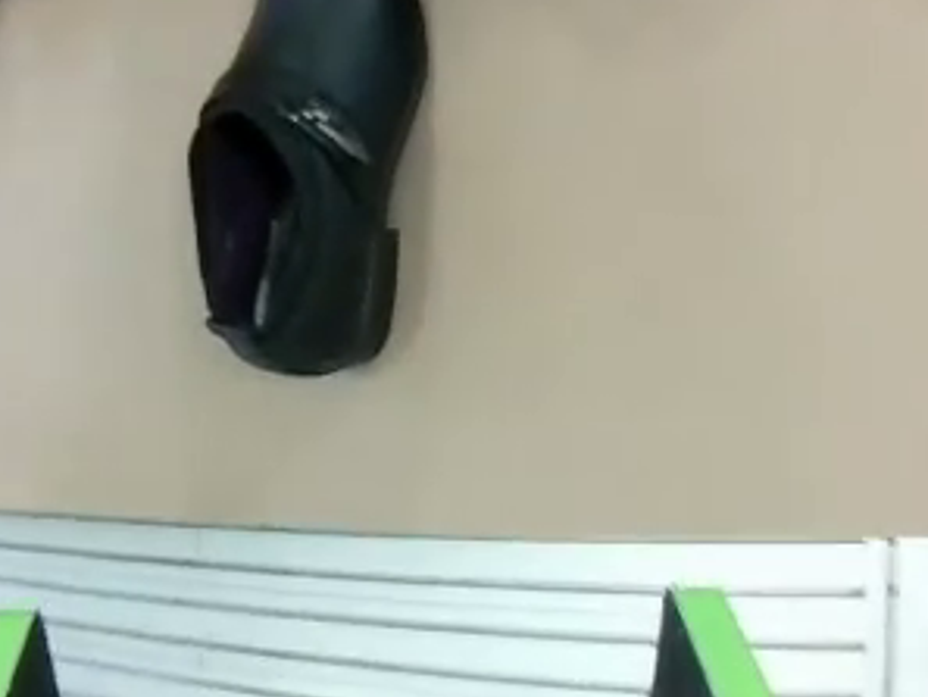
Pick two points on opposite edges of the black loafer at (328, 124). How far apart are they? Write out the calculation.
Actual size ≈ 10.1 cm
Edge pixels: (205, 107), (406, 136)
Apparent size = √((406 - 205)² + (136 - 107)²) = 203 px
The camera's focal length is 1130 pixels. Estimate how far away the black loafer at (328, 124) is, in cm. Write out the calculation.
Distance from the camera = focal length × actual size / apparent size = 1130 × 10.1 / 203 = 56.2 cm
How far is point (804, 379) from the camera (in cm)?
46.5
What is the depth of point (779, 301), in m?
0.474
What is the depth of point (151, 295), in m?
0.677
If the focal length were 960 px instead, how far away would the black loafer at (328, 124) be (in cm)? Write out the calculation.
Distance from the camera = focal length × actual size / apparent size = 960 × 10.1 / 203 = 47.8 cm
